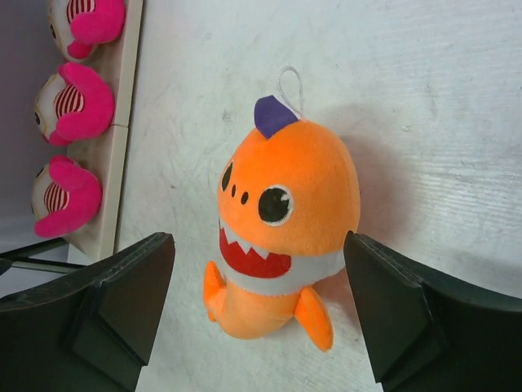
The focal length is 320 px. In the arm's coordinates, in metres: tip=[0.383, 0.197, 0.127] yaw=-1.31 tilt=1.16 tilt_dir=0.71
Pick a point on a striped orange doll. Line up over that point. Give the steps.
Striped orange doll: pixel (289, 203)
Spot straight below the gripper: (314, 234)
Offset right in the picture ≈ -0.008 m
Offset up in the picture ≈ 0.018 m
Picture right, in the arm's axes = (cos(yaw), sin(yaw)) = (cos(-1.31), sin(-1.31)) = (0.258, -0.966)
Picture up, in the arm's axes = (-sin(yaw), cos(yaw)) = (0.966, 0.258)
Move = offset right * picture right + offset up * picture up = -0.008 * (0.258, -0.966) + 0.018 * (0.966, 0.258) = (0.015, 0.012) m
New position = tip + move = (0.383, 0.197) + (0.015, 0.012) = (0.398, 0.209) m
Distance to move = sqrt(0.015^2 + 0.012^2) = 0.019 m
Lined up to begin with (within 0.02 m)? 0.019 < 0.02, so yes
